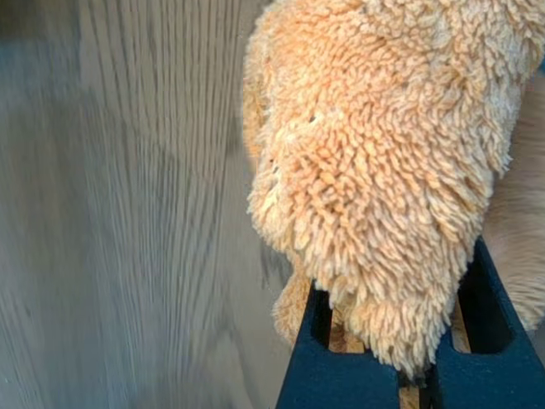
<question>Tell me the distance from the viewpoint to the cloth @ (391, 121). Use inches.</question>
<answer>about 3.3 in</answer>
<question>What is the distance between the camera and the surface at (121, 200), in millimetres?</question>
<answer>about 361 mm</answer>
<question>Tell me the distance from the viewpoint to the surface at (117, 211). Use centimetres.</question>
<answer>about 37.2 cm</answer>
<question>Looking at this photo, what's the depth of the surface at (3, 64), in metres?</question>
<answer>about 0.414 m</answer>
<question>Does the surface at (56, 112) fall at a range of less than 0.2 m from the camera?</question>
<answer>no</answer>
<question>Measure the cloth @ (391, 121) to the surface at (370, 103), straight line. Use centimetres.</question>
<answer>about 0.5 cm</answer>
